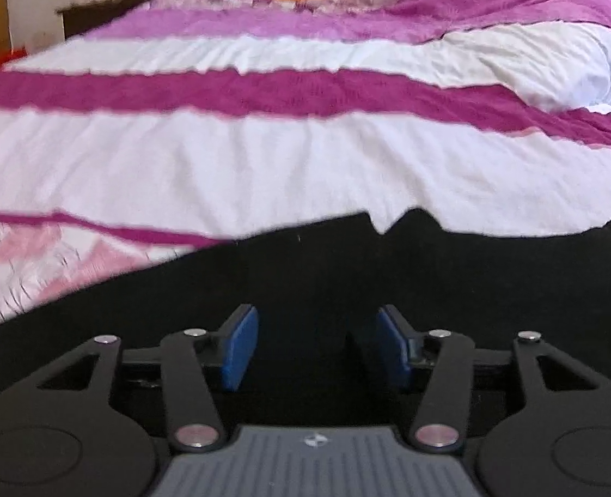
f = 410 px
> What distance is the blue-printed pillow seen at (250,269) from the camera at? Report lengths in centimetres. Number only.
not in view
> Point to a black garment, then give the depth in centimetres.
(428,281), 23.1 cm
> Camera distance of the striped bedspread seen at (264,150)? Report lengths in centimetres. Number only.
35.5
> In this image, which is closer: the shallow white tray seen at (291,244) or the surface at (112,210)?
shallow white tray not found
